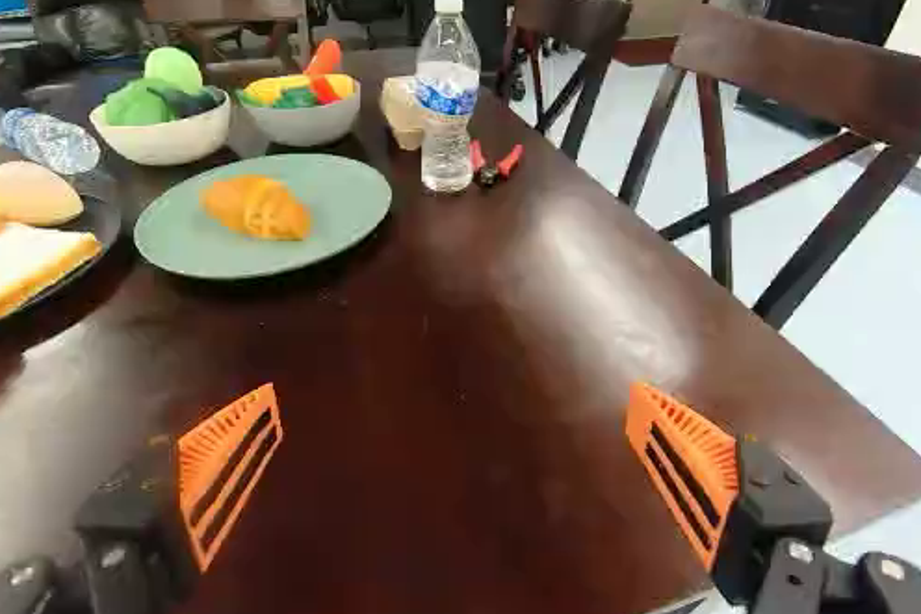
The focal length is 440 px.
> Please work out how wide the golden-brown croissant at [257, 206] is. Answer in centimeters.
6.0 centimeters
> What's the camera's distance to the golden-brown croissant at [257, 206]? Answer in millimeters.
427 millimeters
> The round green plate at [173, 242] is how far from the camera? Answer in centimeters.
43.4 centimeters
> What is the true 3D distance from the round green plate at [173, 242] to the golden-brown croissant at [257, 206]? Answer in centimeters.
9.2 centimeters
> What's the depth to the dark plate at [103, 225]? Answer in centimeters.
46.1 centimeters
